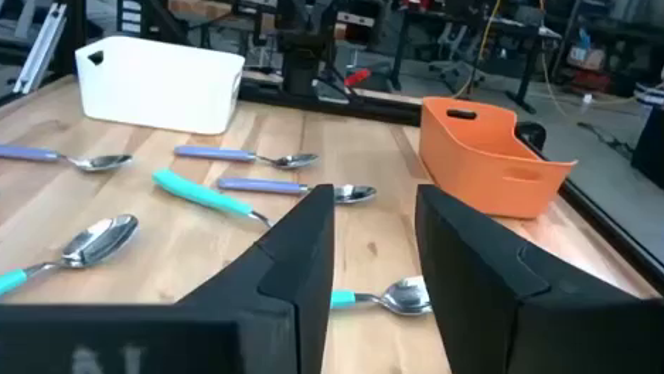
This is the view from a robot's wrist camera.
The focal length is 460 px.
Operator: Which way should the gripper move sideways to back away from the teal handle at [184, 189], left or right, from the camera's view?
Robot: right
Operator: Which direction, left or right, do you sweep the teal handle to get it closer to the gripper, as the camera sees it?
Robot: right
